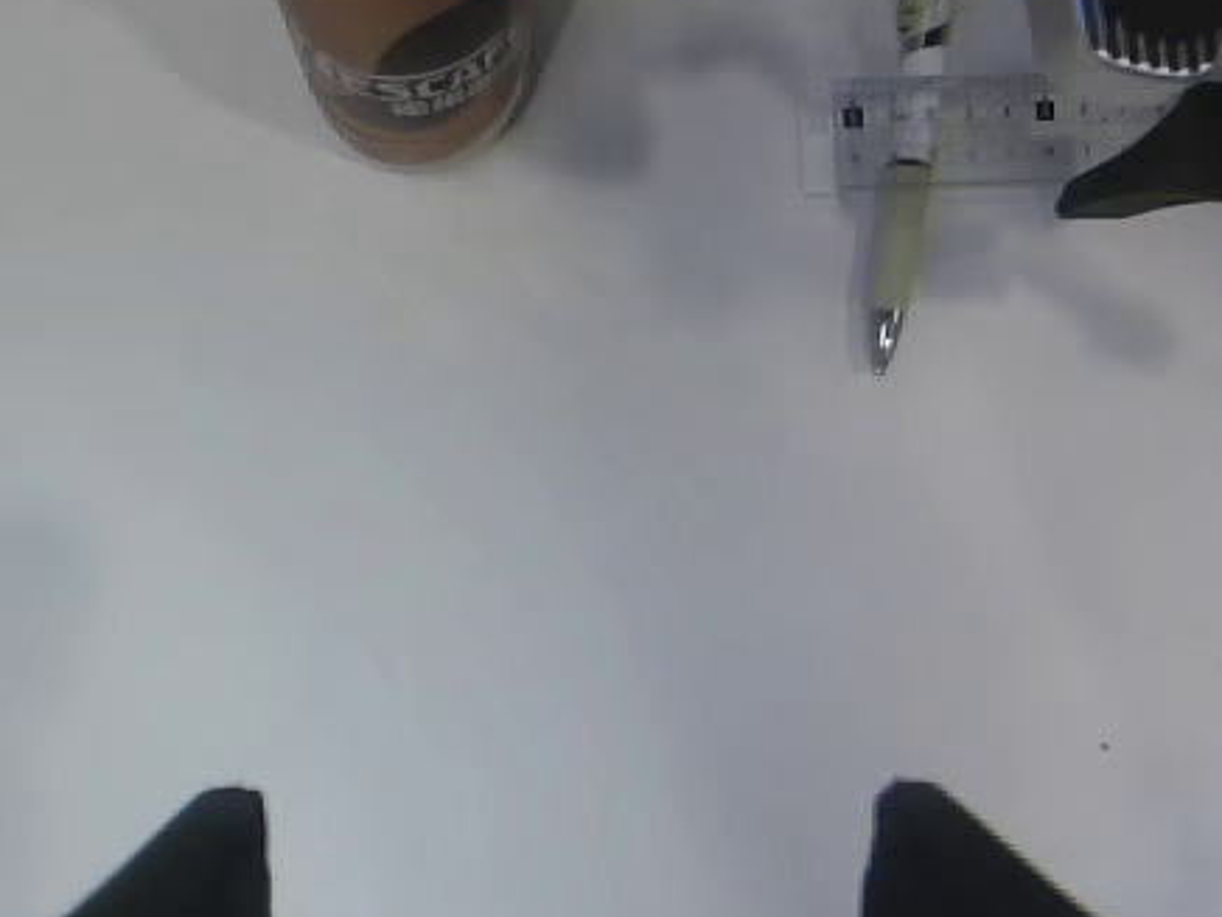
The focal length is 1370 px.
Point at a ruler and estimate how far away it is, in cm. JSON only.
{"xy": [1007, 133], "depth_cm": 36.6}
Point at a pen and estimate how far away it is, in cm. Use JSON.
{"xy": [915, 147], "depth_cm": 35.9}
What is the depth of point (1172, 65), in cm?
23.4
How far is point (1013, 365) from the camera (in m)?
0.362
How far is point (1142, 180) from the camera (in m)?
0.292
